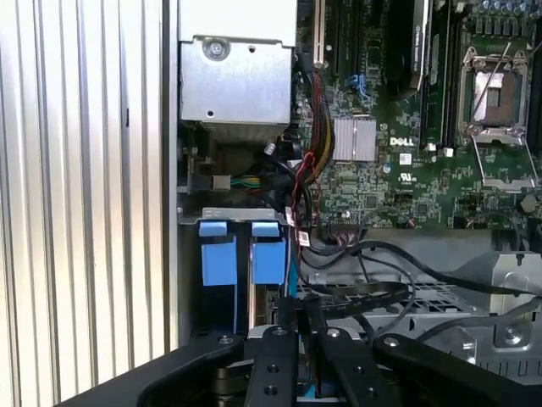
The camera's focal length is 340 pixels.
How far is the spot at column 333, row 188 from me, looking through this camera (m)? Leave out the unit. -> 0.349
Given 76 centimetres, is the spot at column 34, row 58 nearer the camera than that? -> yes
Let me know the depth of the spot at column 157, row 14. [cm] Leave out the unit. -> 33.2
